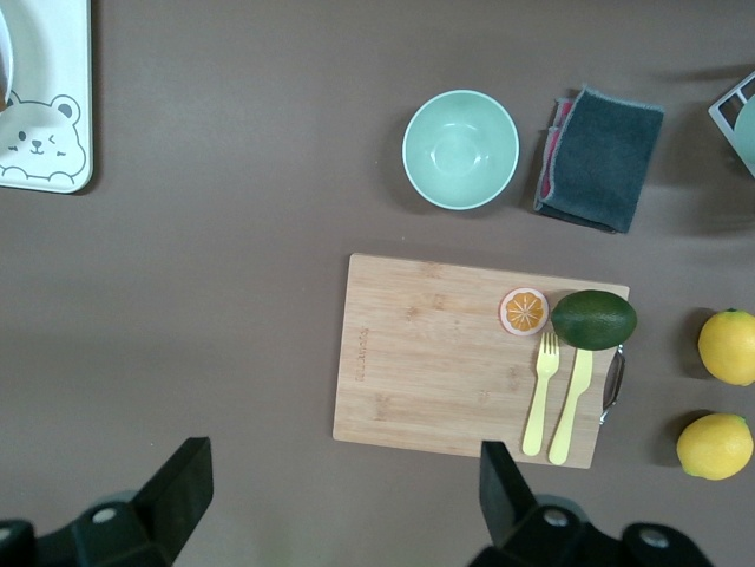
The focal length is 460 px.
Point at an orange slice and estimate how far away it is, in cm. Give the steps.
Position in the image: (525, 310)
Edge pixels: (499, 312), (549, 312)
Apparent size = 549 - 499 = 50 px
Physical size ≈ 5.8 cm
Depth = focal length * physical size / apparent size = 460 * 5.8 / 50 = 53.4 cm
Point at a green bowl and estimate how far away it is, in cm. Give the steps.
Position in the image: (460, 138)
Edge pixels: (460, 90), (460, 209)
Apparent size = 209 - 90 = 119 px
Physical size ≈ 12.1 cm
Depth = focal length * physical size / apparent size = 460 * 12.1 / 119 = 46.8 cm
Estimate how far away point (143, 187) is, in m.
0.545
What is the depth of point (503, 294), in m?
0.535
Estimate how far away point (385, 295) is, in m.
0.541
